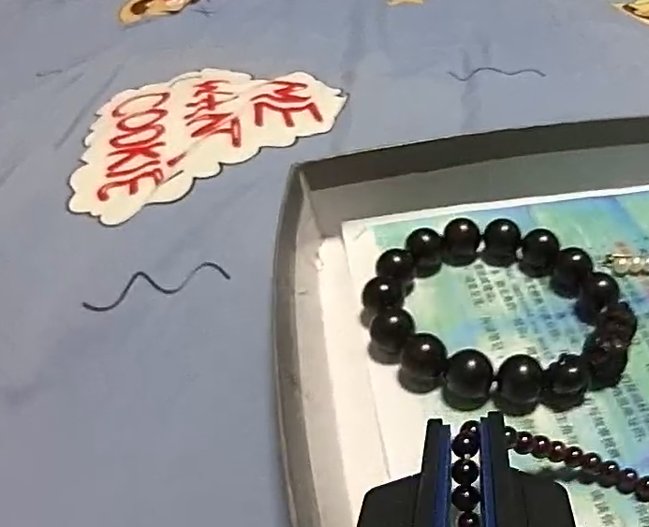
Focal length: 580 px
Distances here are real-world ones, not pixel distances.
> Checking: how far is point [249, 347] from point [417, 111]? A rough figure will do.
17cm
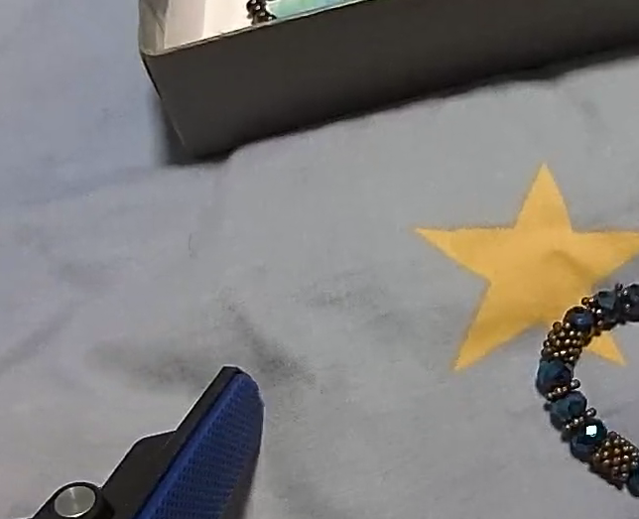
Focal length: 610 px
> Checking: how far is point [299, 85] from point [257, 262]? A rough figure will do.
5cm
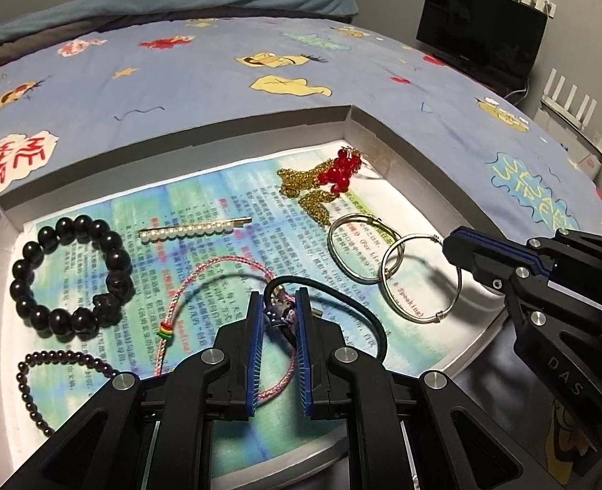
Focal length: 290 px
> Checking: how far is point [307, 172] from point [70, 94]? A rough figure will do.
38cm
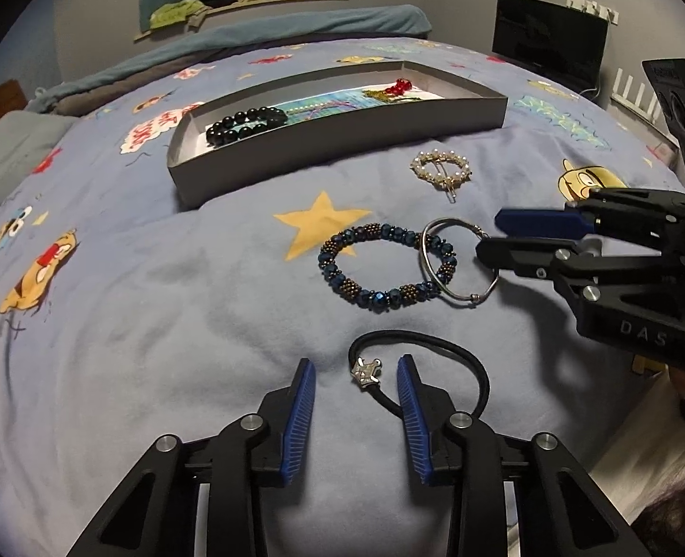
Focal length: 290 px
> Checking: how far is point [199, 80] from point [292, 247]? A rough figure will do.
72cm
